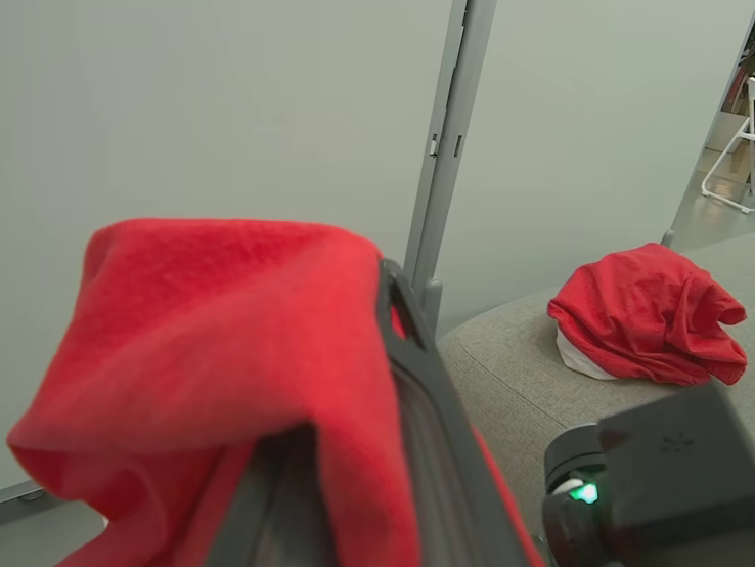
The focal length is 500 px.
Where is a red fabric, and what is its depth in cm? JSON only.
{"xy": [639, 308], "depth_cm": 45.3}
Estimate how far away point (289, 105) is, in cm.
59.5
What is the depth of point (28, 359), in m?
0.529
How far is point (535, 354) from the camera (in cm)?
51.1
